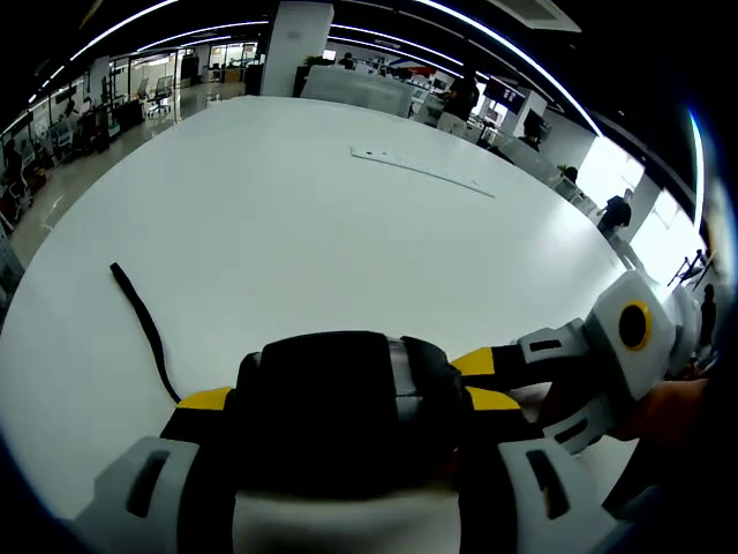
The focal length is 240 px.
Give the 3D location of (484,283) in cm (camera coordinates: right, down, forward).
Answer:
(12.9, 0.1, 22.8)

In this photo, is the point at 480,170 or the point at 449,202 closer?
the point at 449,202

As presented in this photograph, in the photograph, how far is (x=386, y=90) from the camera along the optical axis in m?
0.758

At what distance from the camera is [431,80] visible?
4.040 m

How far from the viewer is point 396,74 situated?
378.3 cm

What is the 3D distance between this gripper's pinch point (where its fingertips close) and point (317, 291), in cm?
8.4

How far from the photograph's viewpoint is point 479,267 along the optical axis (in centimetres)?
24.4

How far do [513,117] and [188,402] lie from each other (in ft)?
13.156

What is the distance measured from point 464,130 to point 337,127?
2565 mm

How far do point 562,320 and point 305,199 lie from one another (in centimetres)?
34.6

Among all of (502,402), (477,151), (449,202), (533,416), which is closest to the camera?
(502,402)

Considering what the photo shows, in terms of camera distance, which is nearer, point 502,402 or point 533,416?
point 502,402

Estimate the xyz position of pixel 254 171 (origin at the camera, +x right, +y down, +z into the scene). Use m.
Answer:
(-0.132, -0.140, 0.263)

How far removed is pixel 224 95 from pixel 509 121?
15.949 ft

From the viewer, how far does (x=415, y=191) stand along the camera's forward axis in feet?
1.059

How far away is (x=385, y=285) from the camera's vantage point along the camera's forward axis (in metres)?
0.192

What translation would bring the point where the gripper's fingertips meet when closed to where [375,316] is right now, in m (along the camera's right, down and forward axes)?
(0.007, -0.035, 0.055)

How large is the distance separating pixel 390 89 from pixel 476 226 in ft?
2.750

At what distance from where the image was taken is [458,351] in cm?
16.7

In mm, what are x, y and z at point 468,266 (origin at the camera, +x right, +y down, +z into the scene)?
(115, -18, 240)

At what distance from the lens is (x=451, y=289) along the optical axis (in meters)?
0.209

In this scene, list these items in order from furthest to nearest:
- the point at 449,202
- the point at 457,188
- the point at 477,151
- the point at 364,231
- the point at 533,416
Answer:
the point at 477,151 > the point at 457,188 > the point at 449,202 > the point at 364,231 > the point at 533,416

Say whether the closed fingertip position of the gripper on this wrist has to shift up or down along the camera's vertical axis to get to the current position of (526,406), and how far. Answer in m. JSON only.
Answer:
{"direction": "down", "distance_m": 0.040}

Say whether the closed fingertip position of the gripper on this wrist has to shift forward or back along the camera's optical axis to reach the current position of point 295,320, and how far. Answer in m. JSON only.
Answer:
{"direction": "forward", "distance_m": 0.038}

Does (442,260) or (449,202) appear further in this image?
(449,202)

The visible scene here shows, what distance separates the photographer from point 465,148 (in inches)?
27.76

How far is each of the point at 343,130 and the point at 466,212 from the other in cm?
32.3
